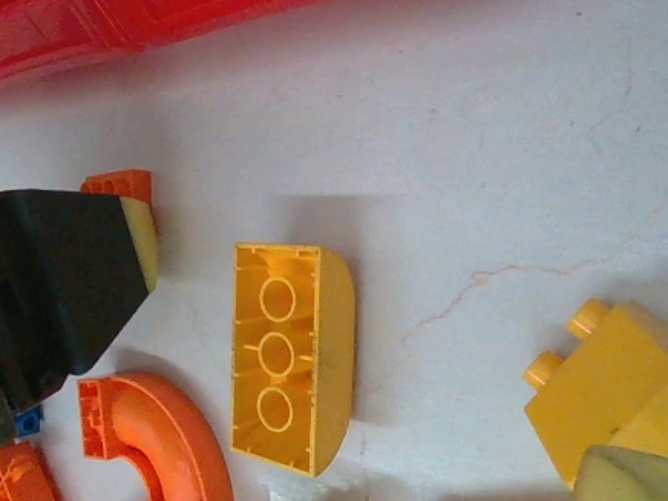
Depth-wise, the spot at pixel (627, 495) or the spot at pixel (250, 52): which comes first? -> the spot at pixel (627, 495)
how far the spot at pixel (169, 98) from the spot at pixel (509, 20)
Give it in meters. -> roughly 0.128 meters
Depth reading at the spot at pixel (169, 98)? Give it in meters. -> roughly 0.228 meters
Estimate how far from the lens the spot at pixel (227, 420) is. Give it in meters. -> roughly 0.213 meters
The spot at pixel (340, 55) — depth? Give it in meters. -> roughly 0.185 meters
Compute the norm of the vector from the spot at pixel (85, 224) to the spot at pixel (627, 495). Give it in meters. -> roughly 0.156 meters
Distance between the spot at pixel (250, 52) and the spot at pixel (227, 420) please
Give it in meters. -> roughly 0.129 meters
